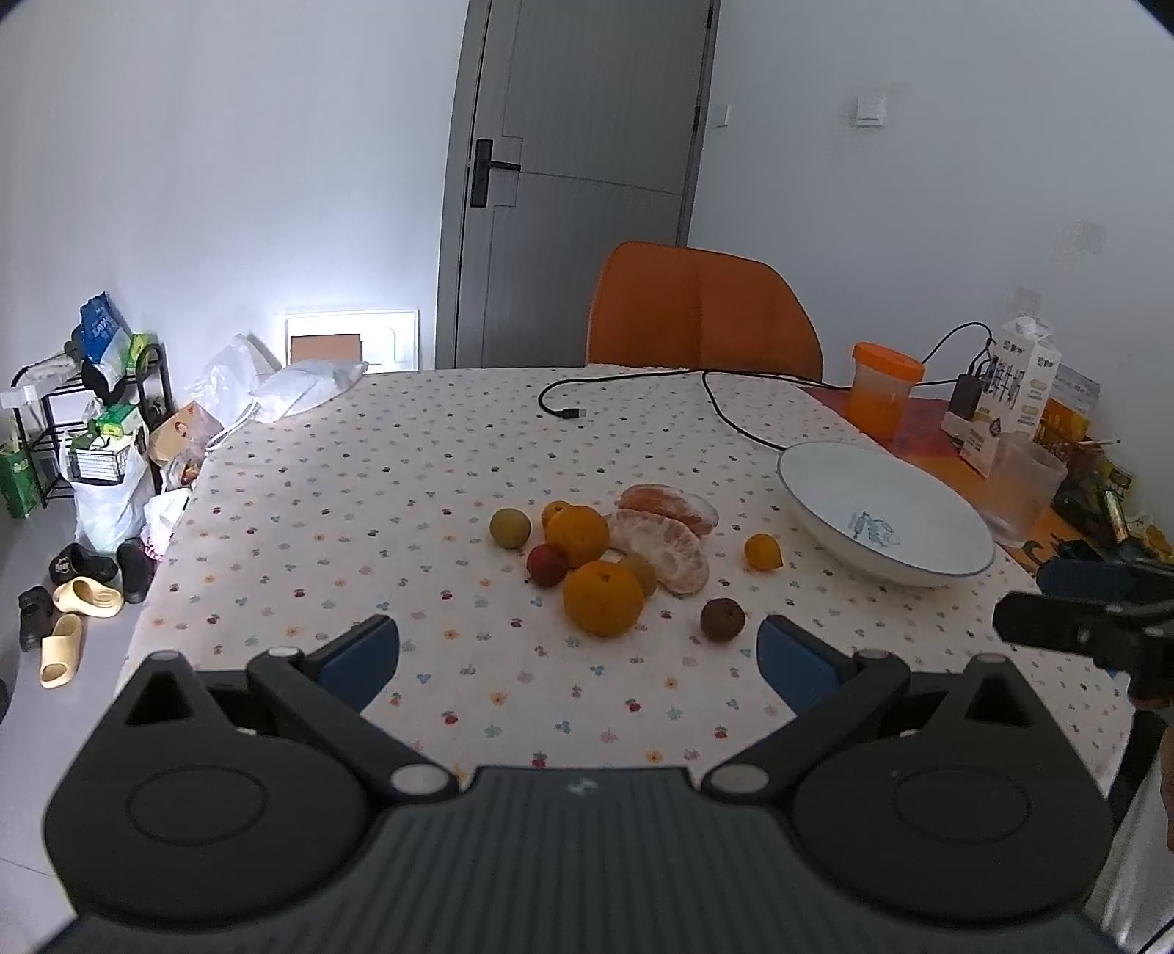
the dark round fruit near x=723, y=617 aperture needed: 1 inch
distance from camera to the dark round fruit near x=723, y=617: 11 inches
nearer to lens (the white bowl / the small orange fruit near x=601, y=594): The small orange fruit
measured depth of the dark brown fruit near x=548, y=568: 12 inches
